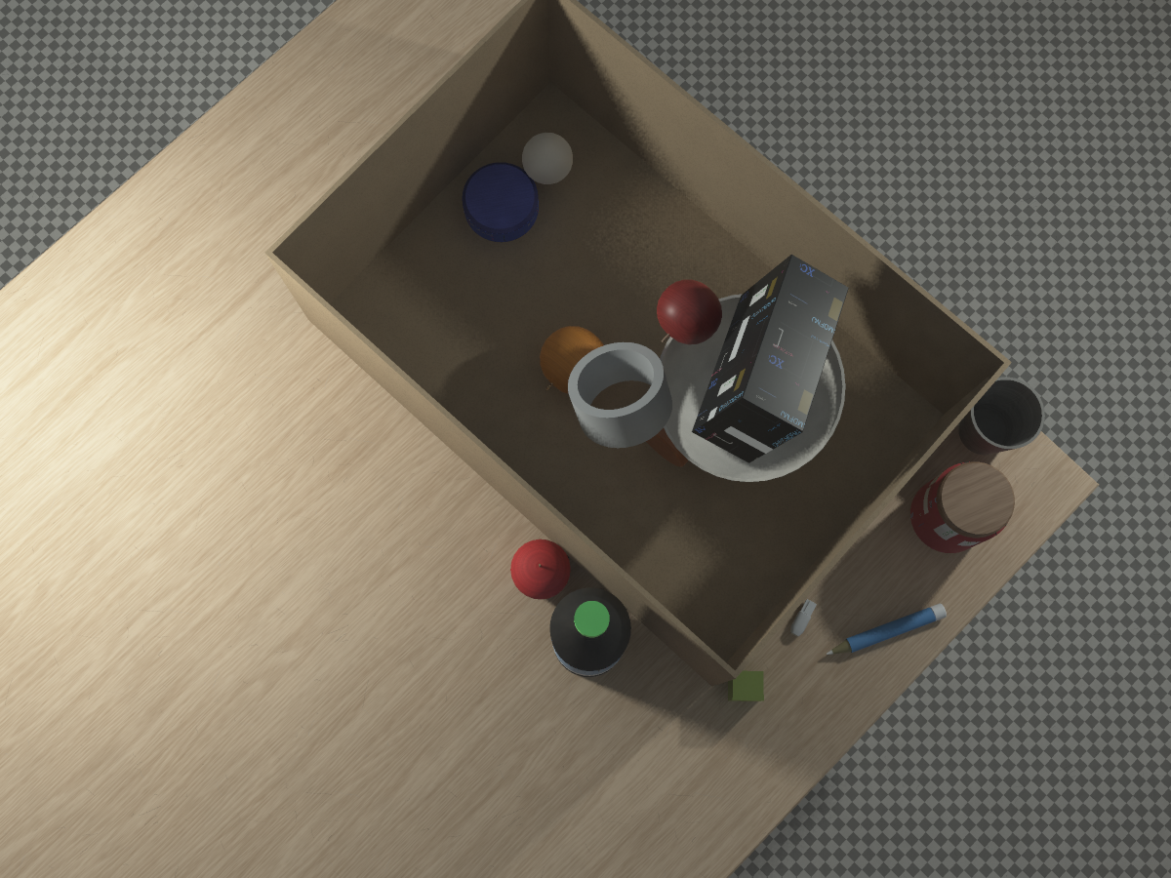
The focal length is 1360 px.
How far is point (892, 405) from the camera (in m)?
1.501
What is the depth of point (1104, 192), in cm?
227.1
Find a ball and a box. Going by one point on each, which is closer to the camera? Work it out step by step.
Ball: at (547, 158), depth ≈ 148.3 cm
Box: at (771, 360), depth ≈ 122.1 cm
Compare the depths: 122.1 < 148.3
Closer: box
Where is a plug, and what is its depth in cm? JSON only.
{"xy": [802, 618], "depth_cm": 144.0}
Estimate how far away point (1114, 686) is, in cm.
210.0
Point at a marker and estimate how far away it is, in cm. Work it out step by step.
Pixel: (890, 629)
Opposite edges: (826, 653), (943, 609)
Span in the image = sqrt((943 - 826)^2 + (653 - 609)^2) = 125 px
Real span ≈ 13.3 cm
Depth = focal length * real span / span in the image = 1360 * 13.3 / 125 = 144.7 cm
